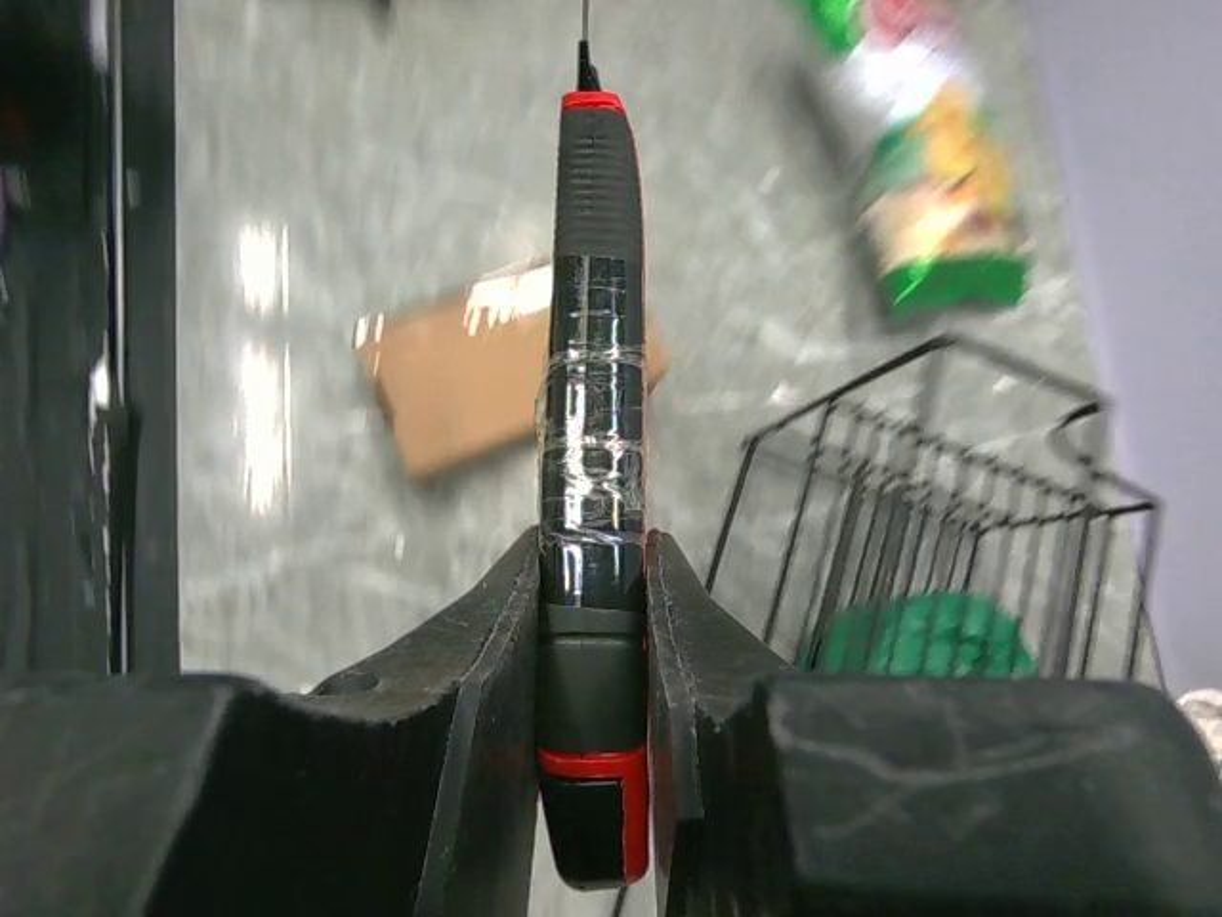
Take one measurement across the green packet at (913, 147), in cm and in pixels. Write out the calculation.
Real size ~ 10.1 cm
Opposite edges: (856, 167), (992, 122)
Apparent size = sqrt((992 - 856)**2 + (167 - 122)**2) = 143 px
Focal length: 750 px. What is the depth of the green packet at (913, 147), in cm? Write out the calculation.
Depth = focal length * real size / apparent size = 750 * 10.1 / 143 = 53.0 cm
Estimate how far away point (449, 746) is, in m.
0.061
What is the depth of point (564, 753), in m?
0.109
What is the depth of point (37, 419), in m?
0.461
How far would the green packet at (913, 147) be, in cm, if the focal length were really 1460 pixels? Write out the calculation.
Depth = focal length * real size / apparent size = 1460 * 10.1 / 143 = 103.1 cm
